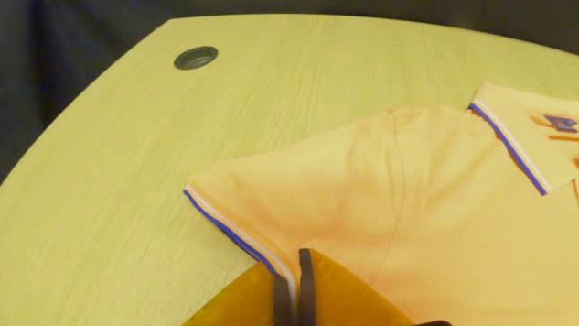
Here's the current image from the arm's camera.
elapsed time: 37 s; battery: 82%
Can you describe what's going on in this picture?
A yellow-orange collared shirt with blue and white trim is lying on a light wood-grain table. Gripper fingers reach in from the bottom, at the edge of the shirt's sleeve. Behind the table, the background is dark.
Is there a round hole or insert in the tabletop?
Yes, there is a dark round one in the tabletop.
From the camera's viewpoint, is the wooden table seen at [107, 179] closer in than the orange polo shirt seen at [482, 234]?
no
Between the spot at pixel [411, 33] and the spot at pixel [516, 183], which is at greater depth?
spot at pixel [411, 33]
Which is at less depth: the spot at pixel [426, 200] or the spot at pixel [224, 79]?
spot at pixel [426, 200]
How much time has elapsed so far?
37 seconds
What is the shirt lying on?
A light wood-grain table
